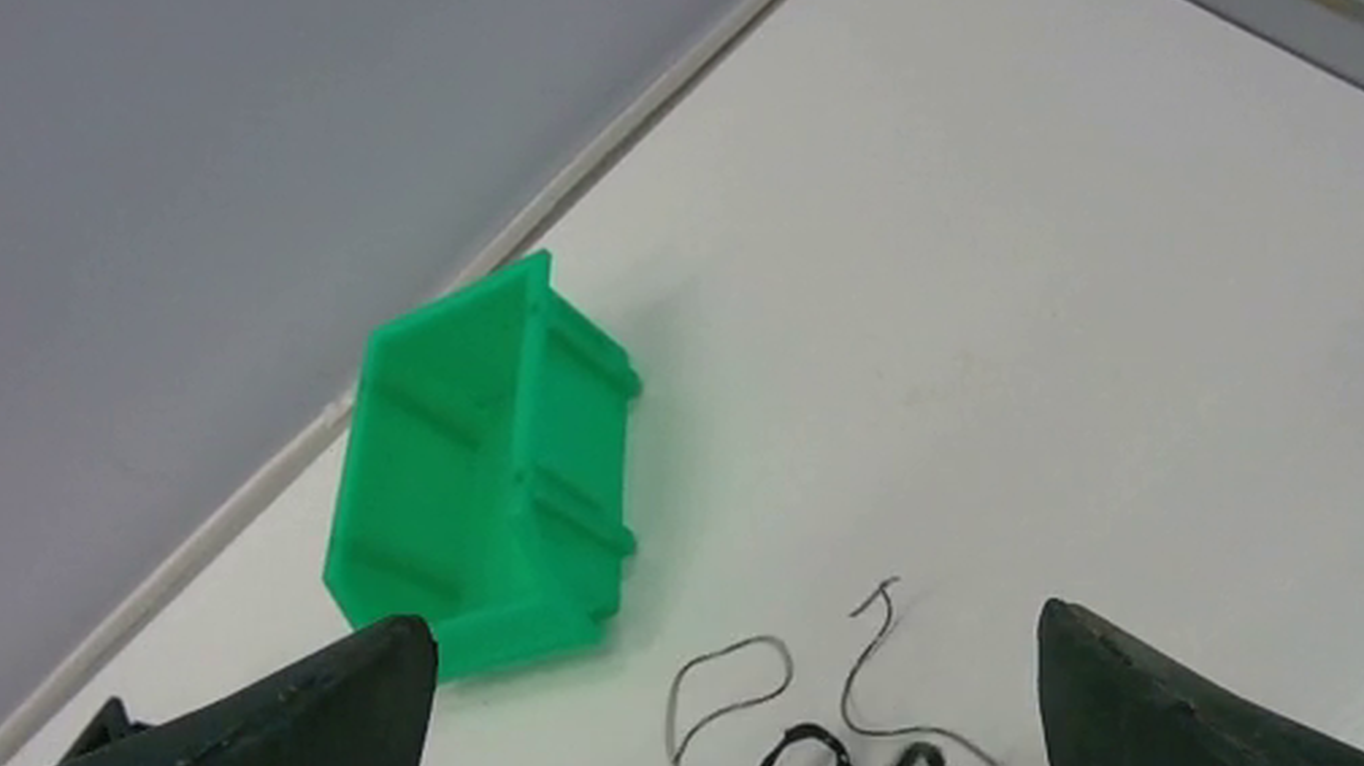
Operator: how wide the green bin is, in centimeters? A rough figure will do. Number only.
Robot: 13
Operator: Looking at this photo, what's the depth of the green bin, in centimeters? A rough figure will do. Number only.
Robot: 56
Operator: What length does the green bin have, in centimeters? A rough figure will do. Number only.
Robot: 20
